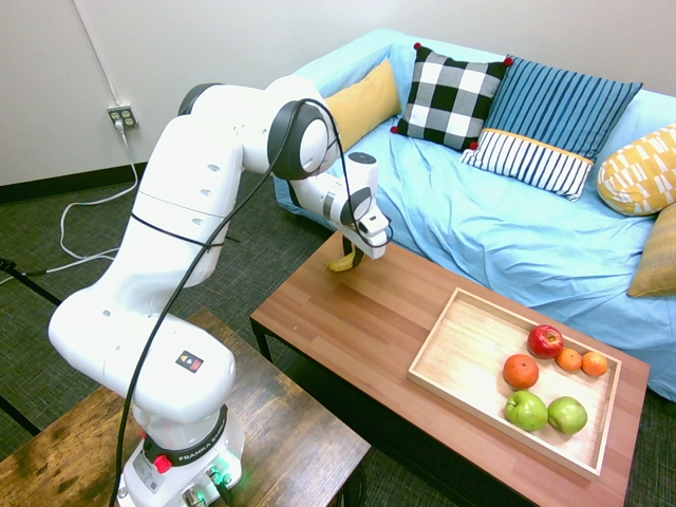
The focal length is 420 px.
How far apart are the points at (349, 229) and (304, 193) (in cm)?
21.7
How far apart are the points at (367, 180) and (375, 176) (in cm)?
3.4
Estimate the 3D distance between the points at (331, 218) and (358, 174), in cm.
11.5
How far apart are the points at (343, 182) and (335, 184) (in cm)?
2.0
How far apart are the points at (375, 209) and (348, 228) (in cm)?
10.3
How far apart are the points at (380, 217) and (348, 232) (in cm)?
11.9
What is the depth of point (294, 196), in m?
0.97
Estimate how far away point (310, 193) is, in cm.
95.8
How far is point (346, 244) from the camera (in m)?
1.19
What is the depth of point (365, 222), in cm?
104.4
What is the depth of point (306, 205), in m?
0.97
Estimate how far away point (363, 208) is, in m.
0.96
